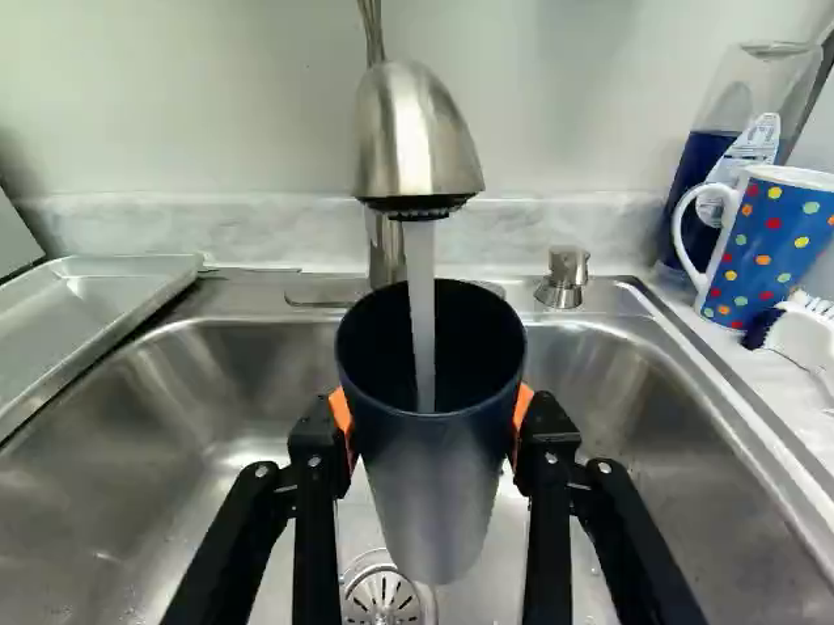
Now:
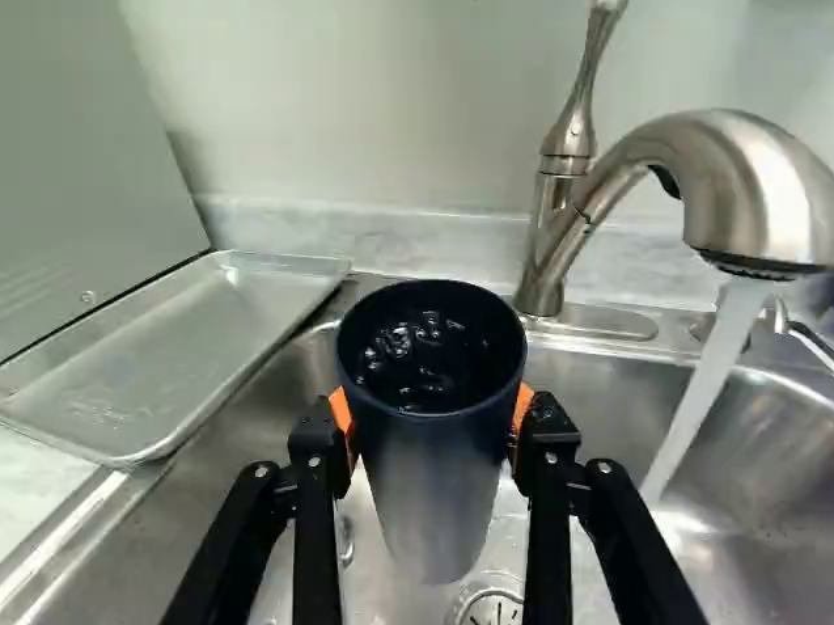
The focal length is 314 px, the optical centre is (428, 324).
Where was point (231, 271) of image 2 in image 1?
[71, 280]
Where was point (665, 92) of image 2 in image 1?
[480, 66]
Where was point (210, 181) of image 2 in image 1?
[35, 183]
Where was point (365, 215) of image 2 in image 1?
[213, 205]
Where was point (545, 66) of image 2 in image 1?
[363, 41]
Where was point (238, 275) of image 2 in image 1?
[81, 284]
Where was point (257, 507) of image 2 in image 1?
on the gripper
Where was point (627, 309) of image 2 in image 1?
[483, 279]
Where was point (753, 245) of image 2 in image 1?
[387, 183]
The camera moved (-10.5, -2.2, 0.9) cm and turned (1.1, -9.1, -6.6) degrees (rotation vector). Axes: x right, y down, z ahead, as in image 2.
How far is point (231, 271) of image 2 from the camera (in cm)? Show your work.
Match in image 1: (71, 280)
Lens distortion: too large to triangulate
Depth ≈ 49.0 cm
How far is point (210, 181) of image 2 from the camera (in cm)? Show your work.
Match in image 1: (35, 183)
Lens distortion: too large to triangulate
Depth ≈ 48.8 cm
